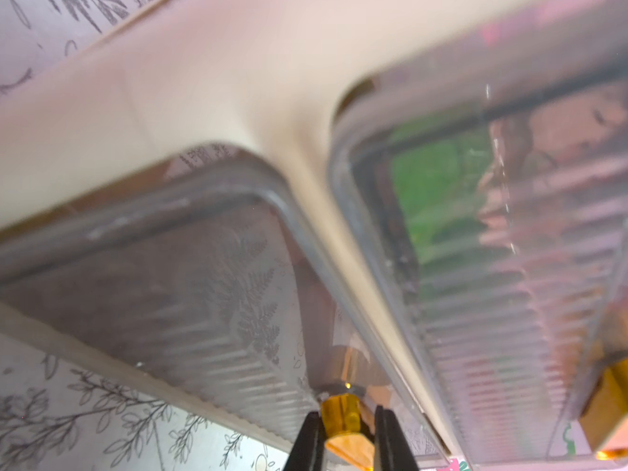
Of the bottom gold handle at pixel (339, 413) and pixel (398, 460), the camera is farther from the bottom gold handle at pixel (339, 413).
